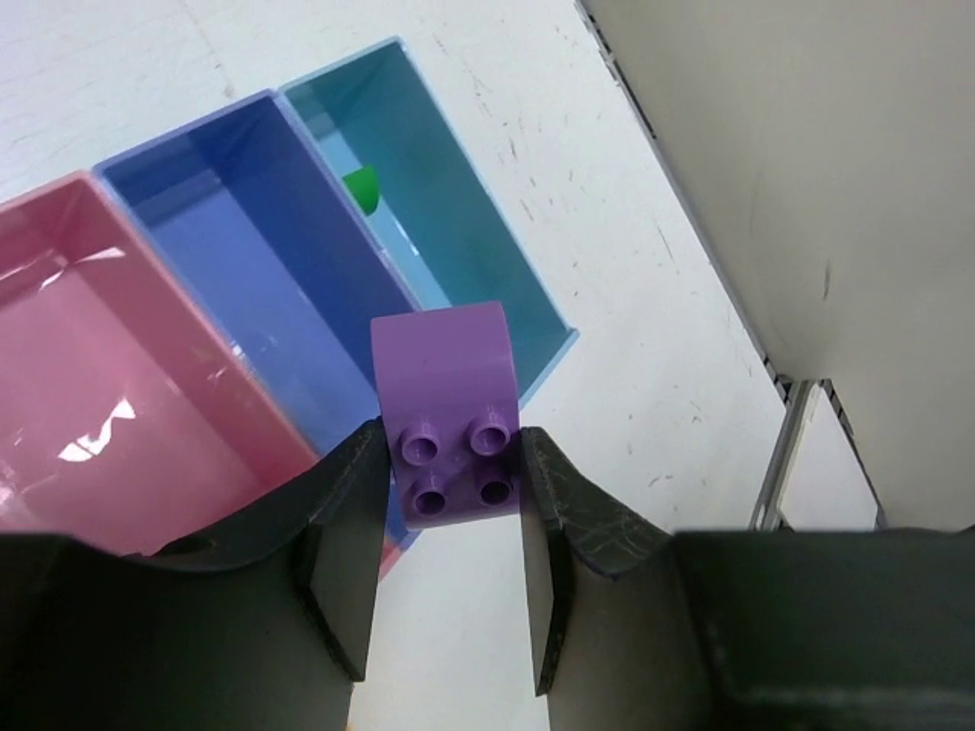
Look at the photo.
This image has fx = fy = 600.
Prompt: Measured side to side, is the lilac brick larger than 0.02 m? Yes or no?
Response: Yes.

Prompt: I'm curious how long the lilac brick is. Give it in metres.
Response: 0.055 m.

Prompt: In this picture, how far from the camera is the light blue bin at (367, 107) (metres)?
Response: 0.297 m.

